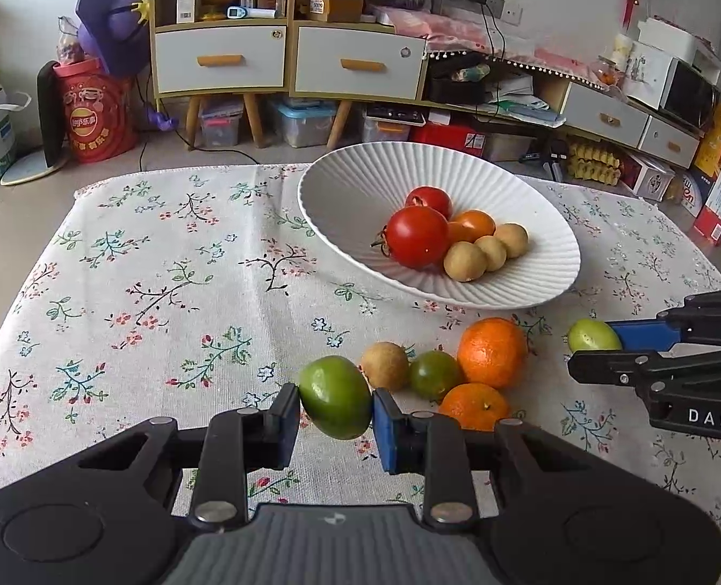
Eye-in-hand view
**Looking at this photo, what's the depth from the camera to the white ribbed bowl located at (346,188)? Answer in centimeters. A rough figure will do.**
30 cm

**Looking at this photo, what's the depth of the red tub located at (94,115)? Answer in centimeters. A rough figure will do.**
91 cm

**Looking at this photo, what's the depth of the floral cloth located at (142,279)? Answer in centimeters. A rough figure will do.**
24 cm

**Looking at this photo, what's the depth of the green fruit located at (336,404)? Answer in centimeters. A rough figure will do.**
14 cm

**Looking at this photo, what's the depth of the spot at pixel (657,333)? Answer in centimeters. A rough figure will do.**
17 cm

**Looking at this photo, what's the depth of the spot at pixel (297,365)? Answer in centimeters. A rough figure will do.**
21 cm

